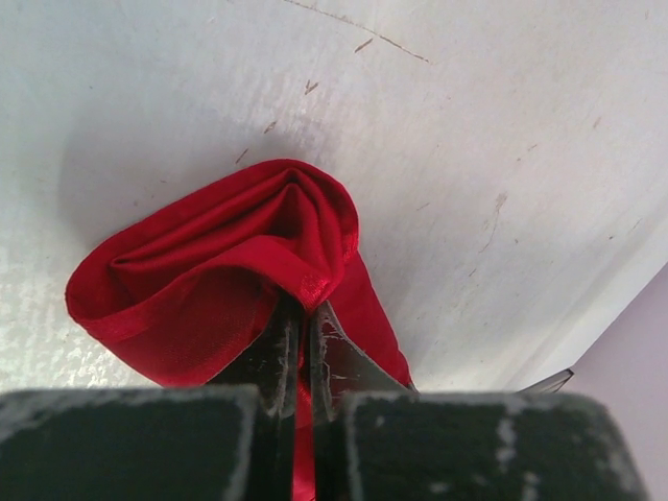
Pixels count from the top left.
The distance between the lens and pixel (253, 323) is 131 mm.
In this photo, of pixel (557, 190) and pixel (240, 49), the one closer to the camera is pixel (240, 49).
Of pixel (433, 330) and pixel (494, 26), the one sitting further away is pixel (433, 330).
Pixel (433, 330) and pixel (253, 323) sit about 184 mm from each other.
The estimated depth of pixel (123, 220) from the camera is 113 mm.
Seen from the camera, pixel (447, 473) lies at a depth of 30 mm.
